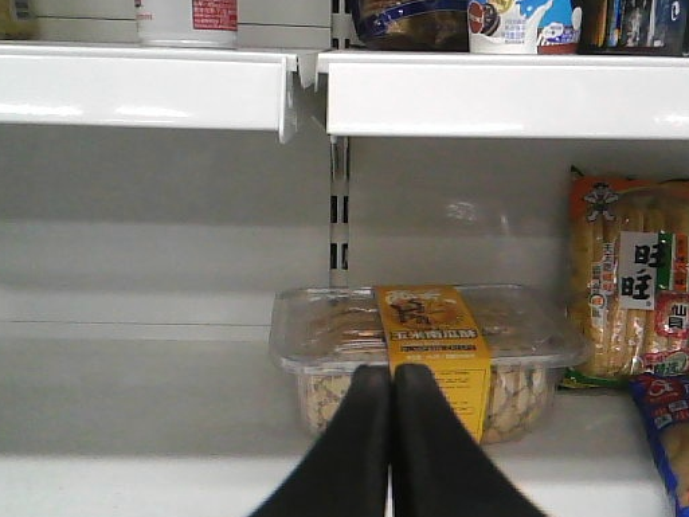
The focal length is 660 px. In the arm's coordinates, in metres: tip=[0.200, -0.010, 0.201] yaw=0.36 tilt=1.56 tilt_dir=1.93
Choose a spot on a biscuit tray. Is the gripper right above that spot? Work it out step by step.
Biscuit tray: pixel (426, 329)
Where the gripper would land: below the picture
Error right in the picture ~ 0.036 m
Error up in the picture ~ 0.343 m
Picture right, in the arm's axes = (cos(yaw), sin(yaw)) = (cos(0.36), sin(0.36)) = (0.936, 0.352)
Picture up, in the arm's axes = (-sin(yaw), cos(yaw)) = (-0.352, 0.936)
Move = error right * picture right + error up * picture up = 0.036 * (0.936, 0.352) + 0.343 * (-0.352, 0.936) = (-0.087, 0.334) m
New position = tip + move = (0.200, -0.010) + (-0.087, 0.334) = (0.113, 0.324) m
Length of the move = sqrt((-0.087)**2 + 0.334**2) = 0.345 m
Lined up (within 0.02 m)? 0.345 >= 0.02, so no
